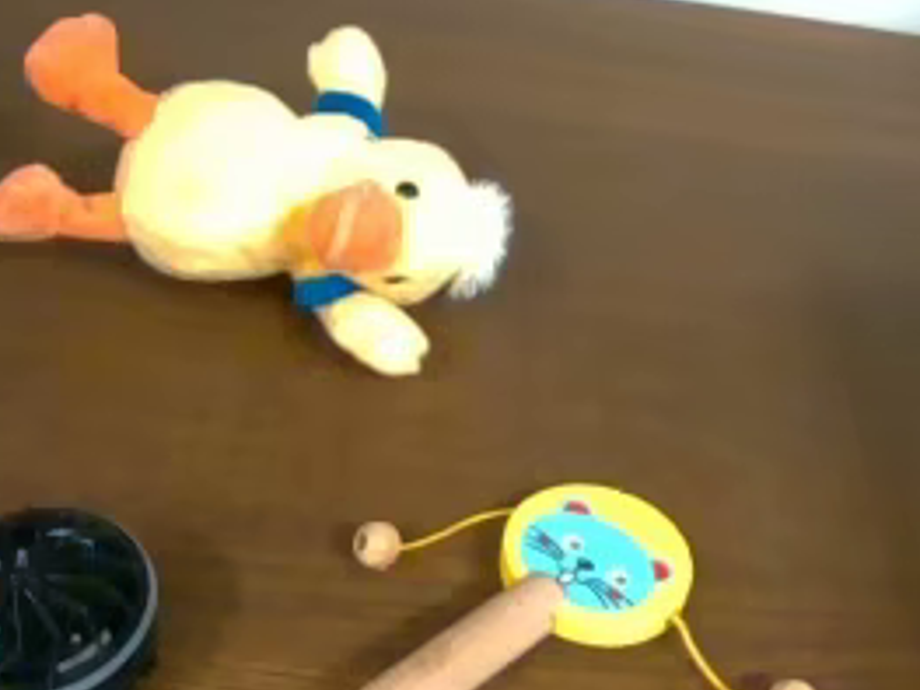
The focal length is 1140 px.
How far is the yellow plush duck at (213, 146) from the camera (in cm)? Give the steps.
Real size ~ 15.3 cm
Edges: (31, 84), (504, 247)
Apparent size = sqrt((504 - 31)**2 + (247 - 84)**2) = 500 px
Depth = focal length * real size / apparent size = 1140 * 15.3 / 500 = 34.9 cm
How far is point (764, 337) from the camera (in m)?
0.386
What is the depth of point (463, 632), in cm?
26.2
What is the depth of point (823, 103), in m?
0.526
